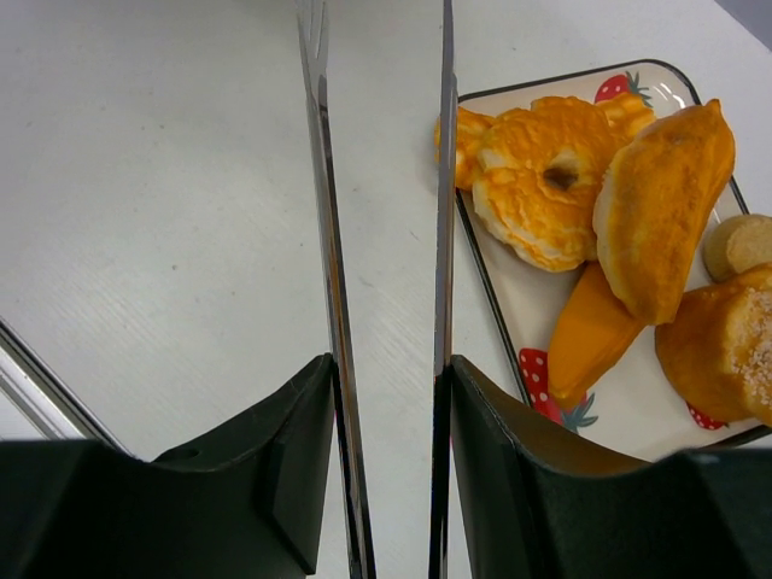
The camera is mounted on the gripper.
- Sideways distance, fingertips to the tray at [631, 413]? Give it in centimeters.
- Around 19.7 cm right.
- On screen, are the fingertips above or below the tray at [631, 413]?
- In the photo, the fingertips are above the tray at [631, 413].
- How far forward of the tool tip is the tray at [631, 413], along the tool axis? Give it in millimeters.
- 95 mm in the pointing direction.
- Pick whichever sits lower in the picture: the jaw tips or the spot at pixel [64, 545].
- The spot at pixel [64, 545] is lower in the picture.
